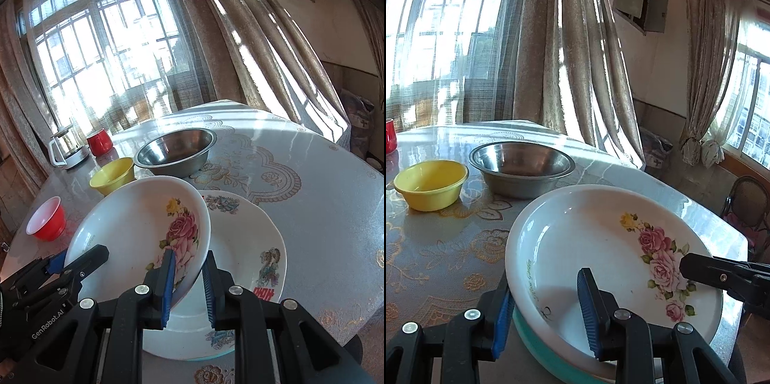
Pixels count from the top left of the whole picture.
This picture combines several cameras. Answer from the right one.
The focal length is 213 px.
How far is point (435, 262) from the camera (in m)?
0.198
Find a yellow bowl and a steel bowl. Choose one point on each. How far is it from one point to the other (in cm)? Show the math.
Yellow bowl: at (431, 183), depth ≈ 30.8 cm
Steel bowl: at (521, 170), depth ≈ 37.7 cm
Gap across the image ≈ 14.6 cm
Depth gap = 37.7 − 30.8 = 6.9 cm
Distance = √(gap across the image² + depth gap²) = √(14.6² + 6.9²) = 16.1 cm
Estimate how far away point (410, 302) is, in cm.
15.3
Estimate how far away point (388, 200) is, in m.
0.269
